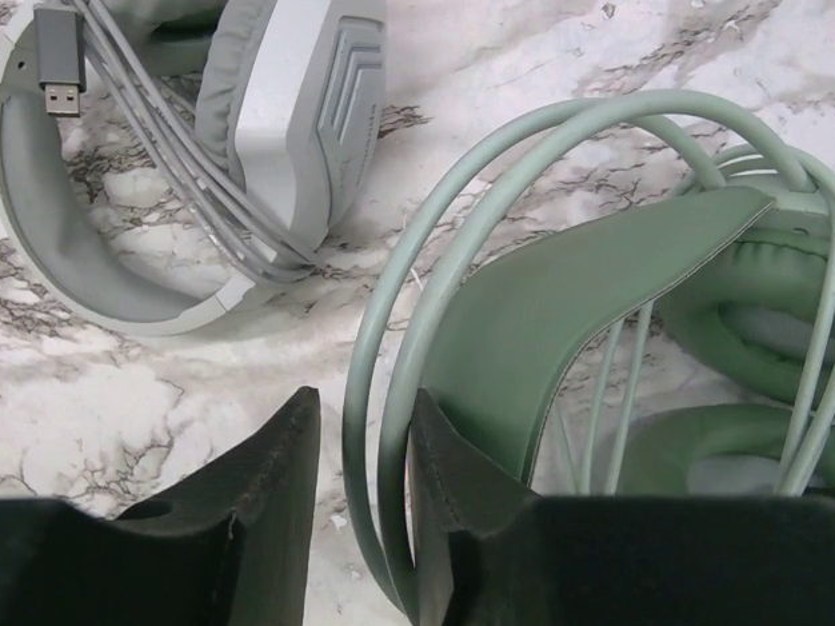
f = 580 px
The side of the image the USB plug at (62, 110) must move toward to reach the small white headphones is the right.
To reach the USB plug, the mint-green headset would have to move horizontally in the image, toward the left.
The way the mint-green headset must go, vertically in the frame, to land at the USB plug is up.
